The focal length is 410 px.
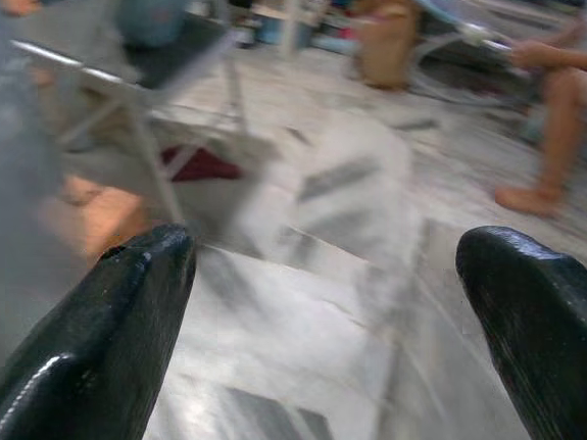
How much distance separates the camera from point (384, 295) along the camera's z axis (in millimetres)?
1001

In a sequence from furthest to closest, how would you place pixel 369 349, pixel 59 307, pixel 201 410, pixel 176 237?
pixel 369 349
pixel 201 410
pixel 176 237
pixel 59 307

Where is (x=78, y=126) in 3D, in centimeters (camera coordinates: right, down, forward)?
(-52.4, -22.9, 100.7)

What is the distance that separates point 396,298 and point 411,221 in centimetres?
28.4

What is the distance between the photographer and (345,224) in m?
1.147

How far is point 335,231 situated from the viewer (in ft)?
3.687

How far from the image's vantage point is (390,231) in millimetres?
1150

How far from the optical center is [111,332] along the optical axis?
6.1cm

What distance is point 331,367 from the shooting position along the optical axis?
86.8 centimetres

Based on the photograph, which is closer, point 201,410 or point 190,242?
point 190,242

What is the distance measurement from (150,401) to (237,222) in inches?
40.67

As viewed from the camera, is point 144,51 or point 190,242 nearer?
point 190,242

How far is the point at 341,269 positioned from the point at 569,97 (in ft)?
2.702

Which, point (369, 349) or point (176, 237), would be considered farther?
point (369, 349)

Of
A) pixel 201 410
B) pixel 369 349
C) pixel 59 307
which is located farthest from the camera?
pixel 369 349

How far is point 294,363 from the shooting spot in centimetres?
86.2

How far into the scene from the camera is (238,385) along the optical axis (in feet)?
2.692

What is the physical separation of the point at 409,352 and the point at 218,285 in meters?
0.455

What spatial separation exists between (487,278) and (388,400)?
2.766 feet

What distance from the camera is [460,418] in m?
0.832

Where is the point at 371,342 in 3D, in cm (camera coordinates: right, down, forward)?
(17.2, 27.1, 91.5)

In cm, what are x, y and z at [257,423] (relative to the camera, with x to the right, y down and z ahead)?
(-6.7, 38.2, 78.1)

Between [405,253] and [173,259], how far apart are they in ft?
3.504
